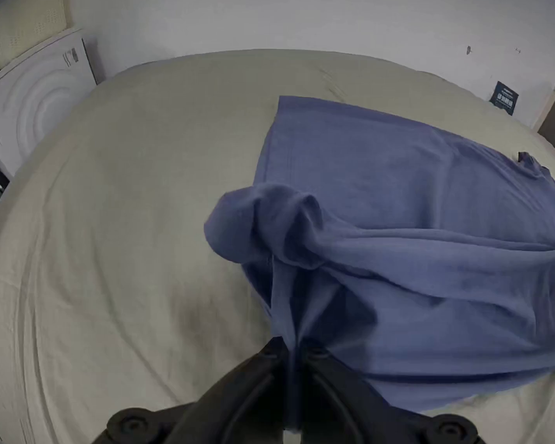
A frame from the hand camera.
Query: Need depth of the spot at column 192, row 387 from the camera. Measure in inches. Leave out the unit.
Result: 3.6
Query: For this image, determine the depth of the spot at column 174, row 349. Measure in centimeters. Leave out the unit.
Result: 10.6
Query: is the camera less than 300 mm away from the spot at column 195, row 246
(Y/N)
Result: Y
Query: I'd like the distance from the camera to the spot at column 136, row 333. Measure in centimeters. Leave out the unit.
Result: 11.0
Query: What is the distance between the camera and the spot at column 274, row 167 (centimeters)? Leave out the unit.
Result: 18.5
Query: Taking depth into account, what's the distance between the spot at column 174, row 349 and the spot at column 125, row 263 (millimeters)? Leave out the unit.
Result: 75
